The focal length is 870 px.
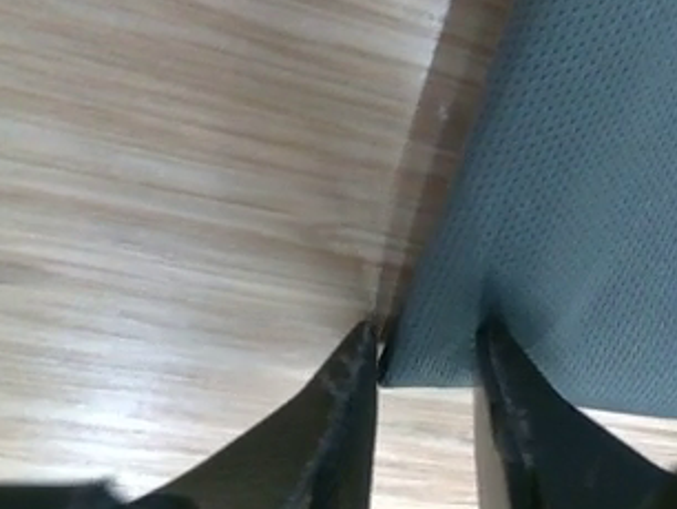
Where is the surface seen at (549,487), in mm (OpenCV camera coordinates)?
(20, 22, 80)

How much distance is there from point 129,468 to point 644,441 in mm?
102

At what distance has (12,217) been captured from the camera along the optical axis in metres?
0.13

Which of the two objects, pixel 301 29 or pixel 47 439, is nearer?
pixel 301 29

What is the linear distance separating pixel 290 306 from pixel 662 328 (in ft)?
0.22

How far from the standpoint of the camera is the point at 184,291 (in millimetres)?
141

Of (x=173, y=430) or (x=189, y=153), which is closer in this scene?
(x=189, y=153)

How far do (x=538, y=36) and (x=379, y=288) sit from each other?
0.05 m

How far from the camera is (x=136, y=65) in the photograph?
0.12m

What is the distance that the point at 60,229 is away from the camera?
133 mm

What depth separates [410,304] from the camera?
14.5cm

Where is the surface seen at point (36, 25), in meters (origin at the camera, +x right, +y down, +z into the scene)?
(-0.038, -0.029, 0.115)

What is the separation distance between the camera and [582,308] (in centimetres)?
14.7

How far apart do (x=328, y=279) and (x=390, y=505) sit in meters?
0.06

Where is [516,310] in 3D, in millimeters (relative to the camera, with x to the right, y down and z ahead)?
(31, 10, 146)

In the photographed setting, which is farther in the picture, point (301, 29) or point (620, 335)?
point (620, 335)

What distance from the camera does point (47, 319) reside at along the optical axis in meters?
0.14

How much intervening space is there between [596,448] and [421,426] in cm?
7.5

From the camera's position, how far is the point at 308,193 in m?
0.13

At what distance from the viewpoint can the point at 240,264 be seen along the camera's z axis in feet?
0.46
